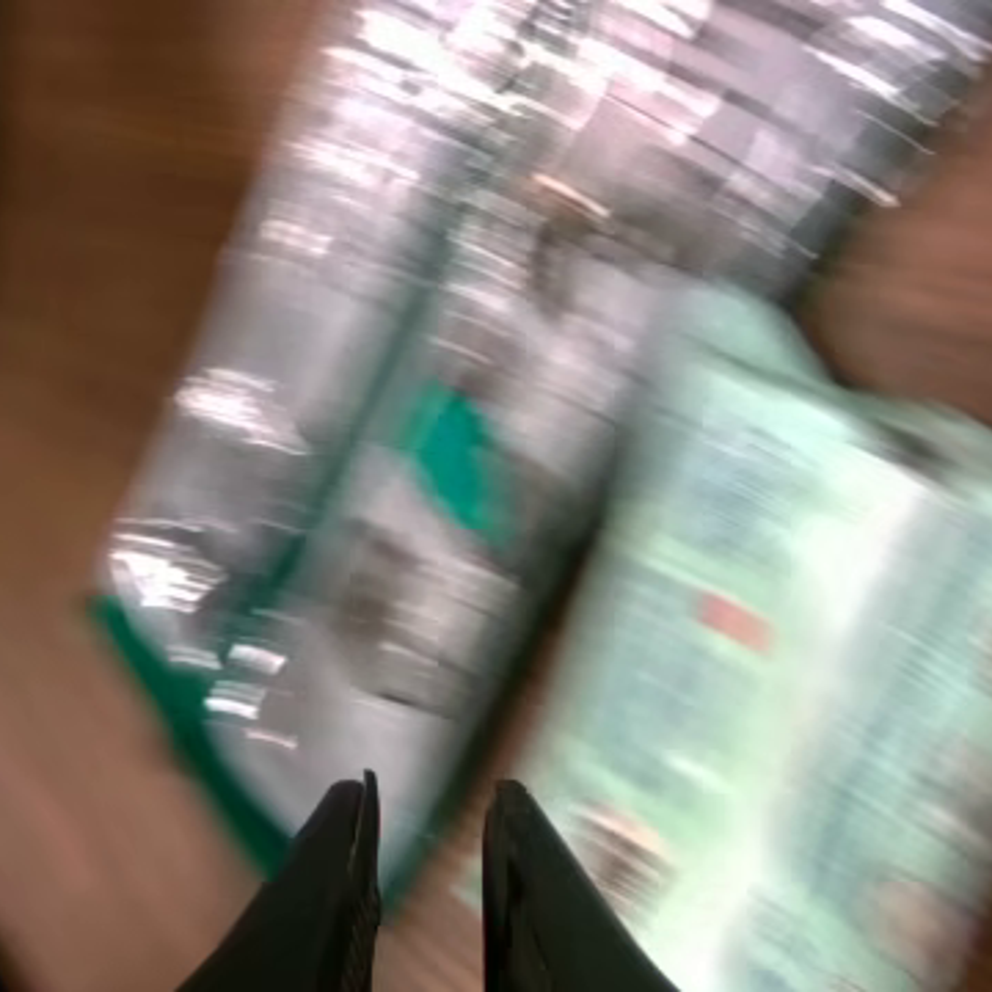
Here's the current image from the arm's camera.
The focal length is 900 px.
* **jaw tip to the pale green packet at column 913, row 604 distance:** 81 mm
